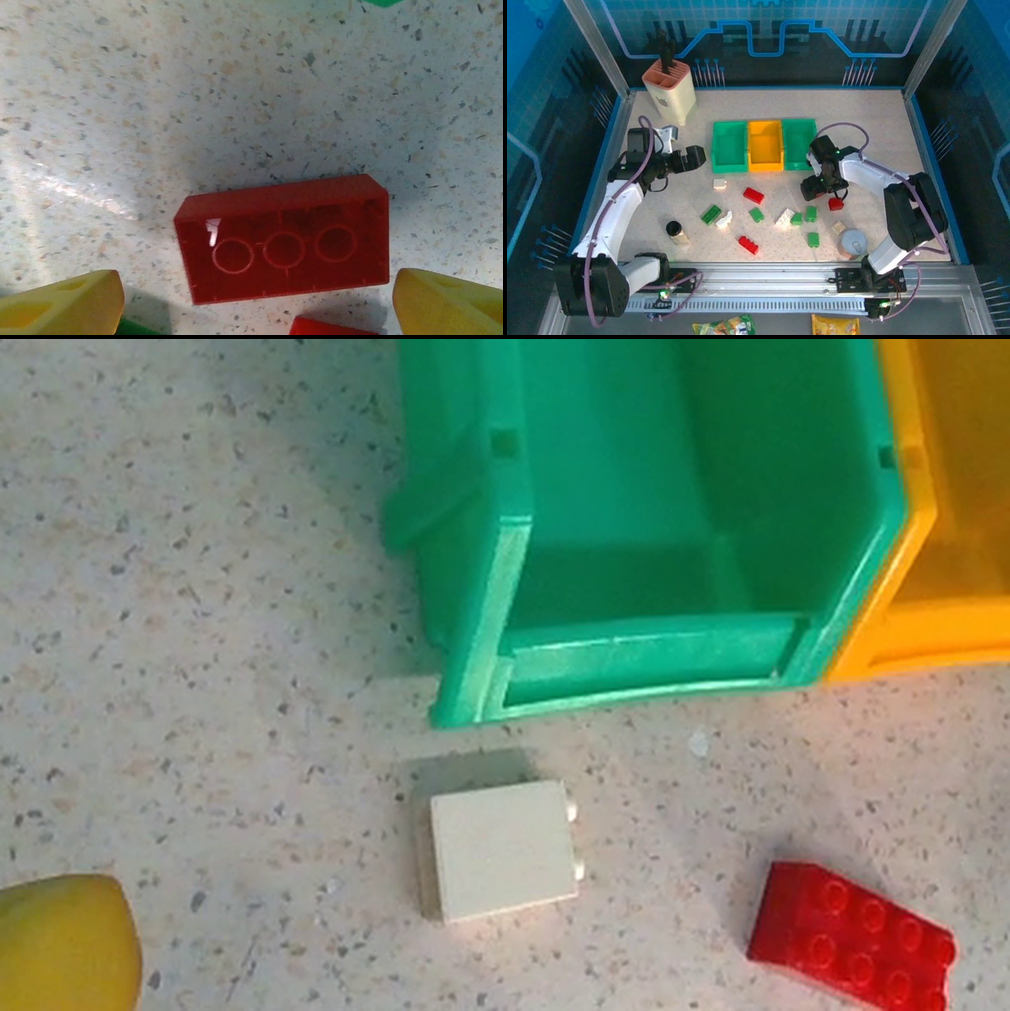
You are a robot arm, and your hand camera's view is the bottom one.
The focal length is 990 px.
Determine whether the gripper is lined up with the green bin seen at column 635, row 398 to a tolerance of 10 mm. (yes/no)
No

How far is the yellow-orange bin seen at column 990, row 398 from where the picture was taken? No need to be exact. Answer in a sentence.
Along the camera's viewing axis, the yellow-orange bin seen at column 990, row 398 is 373 mm out.

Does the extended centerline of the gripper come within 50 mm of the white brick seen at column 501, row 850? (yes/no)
No

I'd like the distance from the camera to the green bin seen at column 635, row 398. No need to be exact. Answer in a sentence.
In camera coordinates, the green bin seen at column 635, row 398 has a depth of 325 mm.

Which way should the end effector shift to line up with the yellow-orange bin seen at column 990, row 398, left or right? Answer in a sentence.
The yellow-orange bin seen at column 990, row 398 lies to the gripper's right.

